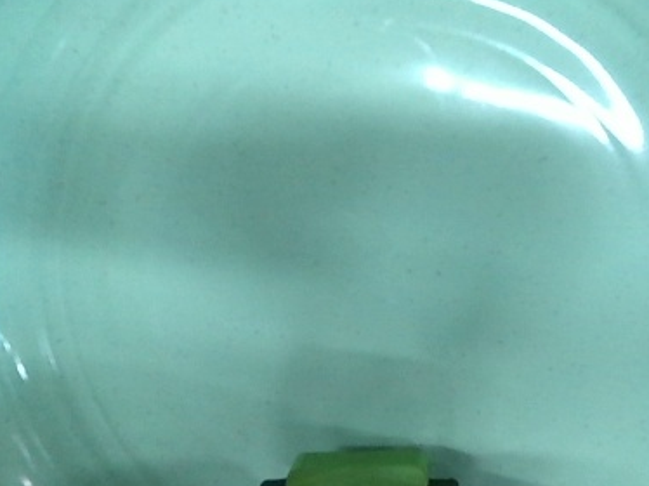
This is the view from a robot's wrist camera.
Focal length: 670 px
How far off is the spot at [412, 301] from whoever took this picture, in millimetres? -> about 152 mm
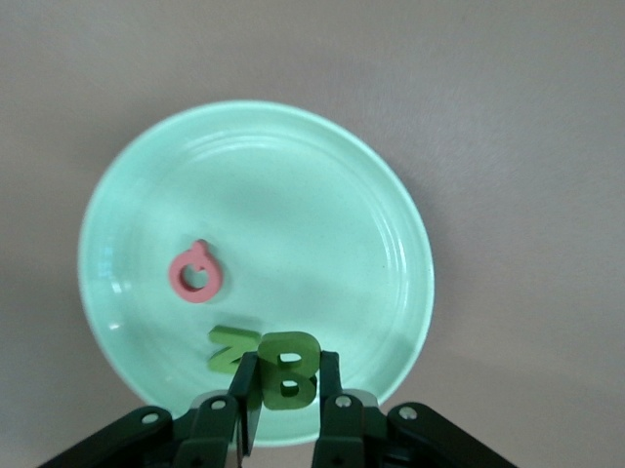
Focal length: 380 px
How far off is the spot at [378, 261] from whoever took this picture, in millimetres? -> about 218 mm
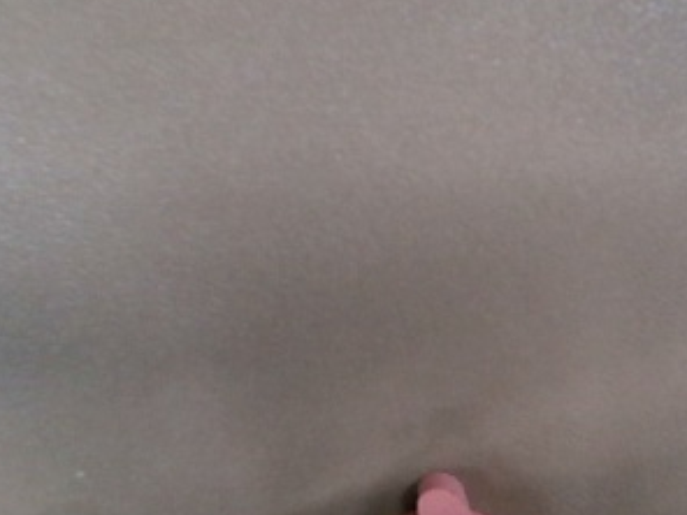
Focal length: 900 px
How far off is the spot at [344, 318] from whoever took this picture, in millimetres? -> about 146 mm
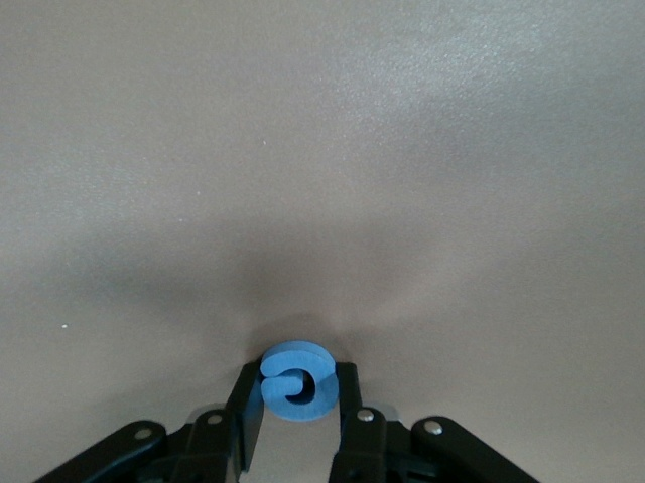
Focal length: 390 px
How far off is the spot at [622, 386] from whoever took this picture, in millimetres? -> about 160 mm
